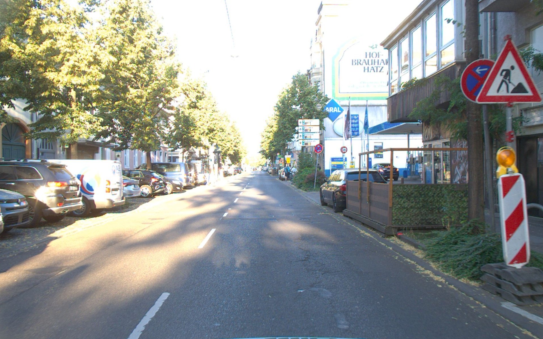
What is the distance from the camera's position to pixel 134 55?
17.3 m

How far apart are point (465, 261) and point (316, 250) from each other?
9.59ft

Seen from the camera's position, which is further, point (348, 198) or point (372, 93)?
point (372, 93)

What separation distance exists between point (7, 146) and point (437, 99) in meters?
20.3

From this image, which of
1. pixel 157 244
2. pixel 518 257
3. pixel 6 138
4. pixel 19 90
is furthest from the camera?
pixel 6 138

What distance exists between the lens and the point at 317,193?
86.5 feet

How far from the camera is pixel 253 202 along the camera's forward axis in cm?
2063

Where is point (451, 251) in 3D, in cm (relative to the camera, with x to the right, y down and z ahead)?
(279, 122, 711)

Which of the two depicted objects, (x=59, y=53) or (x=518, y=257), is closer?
(x=518, y=257)

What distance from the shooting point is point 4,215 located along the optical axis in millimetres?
9233

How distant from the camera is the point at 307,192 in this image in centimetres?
2793

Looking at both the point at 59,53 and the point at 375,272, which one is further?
the point at 59,53

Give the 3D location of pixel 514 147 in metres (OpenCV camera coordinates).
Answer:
(7.24, -0.63, 13.63)

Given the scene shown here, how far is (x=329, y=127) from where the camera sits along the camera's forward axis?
5237cm

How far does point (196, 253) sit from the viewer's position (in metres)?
8.29

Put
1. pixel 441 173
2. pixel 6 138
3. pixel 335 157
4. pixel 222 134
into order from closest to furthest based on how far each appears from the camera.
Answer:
pixel 441 173 → pixel 6 138 → pixel 335 157 → pixel 222 134

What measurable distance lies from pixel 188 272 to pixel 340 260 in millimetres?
2494

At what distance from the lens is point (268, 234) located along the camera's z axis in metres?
10.9

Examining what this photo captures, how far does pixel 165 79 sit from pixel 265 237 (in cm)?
2007

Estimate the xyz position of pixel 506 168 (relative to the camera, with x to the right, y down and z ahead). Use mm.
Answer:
(7101, -24, 13826)

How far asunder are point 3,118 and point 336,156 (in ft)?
130

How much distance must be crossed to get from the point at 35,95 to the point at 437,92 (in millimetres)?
16440

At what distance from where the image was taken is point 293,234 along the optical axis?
10.8 m
